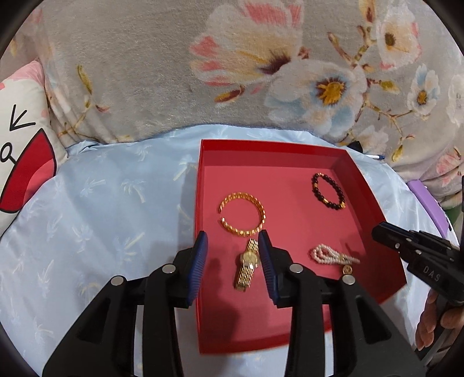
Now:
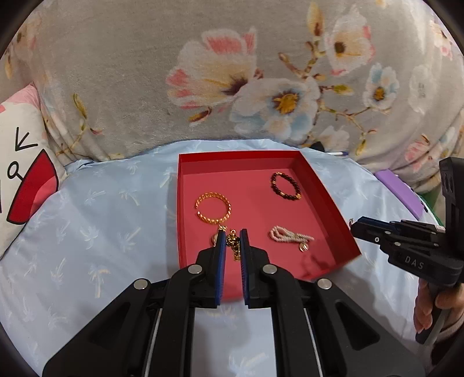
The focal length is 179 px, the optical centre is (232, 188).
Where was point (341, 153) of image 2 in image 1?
[378, 156]
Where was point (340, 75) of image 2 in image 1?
[389, 70]
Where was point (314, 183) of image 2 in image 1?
[362, 192]
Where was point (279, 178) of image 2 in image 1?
[321, 180]
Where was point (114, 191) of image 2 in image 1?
[116, 181]
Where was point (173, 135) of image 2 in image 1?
[194, 117]
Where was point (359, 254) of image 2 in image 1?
[404, 284]
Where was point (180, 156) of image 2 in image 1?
[203, 142]
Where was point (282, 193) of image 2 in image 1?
[325, 200]
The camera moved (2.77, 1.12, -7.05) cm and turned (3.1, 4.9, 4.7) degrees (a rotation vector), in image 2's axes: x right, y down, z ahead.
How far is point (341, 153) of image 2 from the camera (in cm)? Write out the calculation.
Match in image 1: (378, 156)
Lens distortion: too large to triangulate
Depth ≈ 49.6 cm
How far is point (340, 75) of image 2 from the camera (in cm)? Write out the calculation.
Match in image 1: (389, 70)
Lens distortion: too large to triangulate
Depth ≈ 30.3 cm
